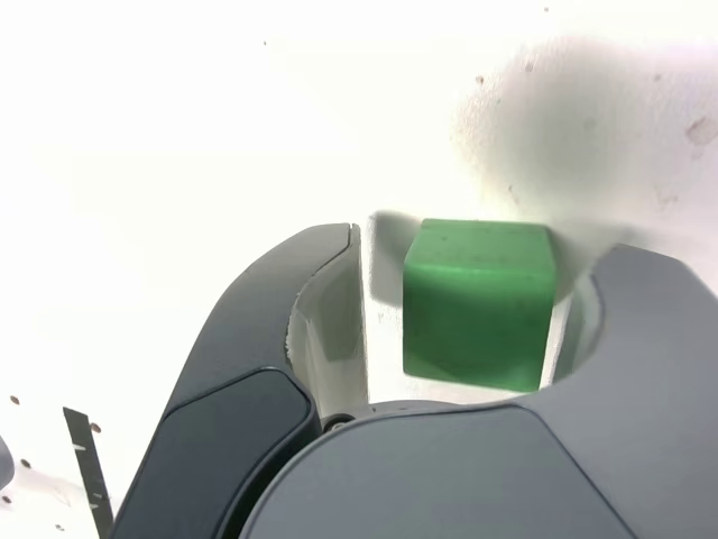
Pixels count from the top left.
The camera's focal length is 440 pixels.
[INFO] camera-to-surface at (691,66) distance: 11.7 centimeters
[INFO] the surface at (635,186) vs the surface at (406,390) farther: the surface at (406,390)
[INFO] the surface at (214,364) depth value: 7.5 centimeters
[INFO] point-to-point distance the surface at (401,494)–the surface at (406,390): 14.3 centimeters
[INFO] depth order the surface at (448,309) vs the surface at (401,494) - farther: the surface at (448,309)
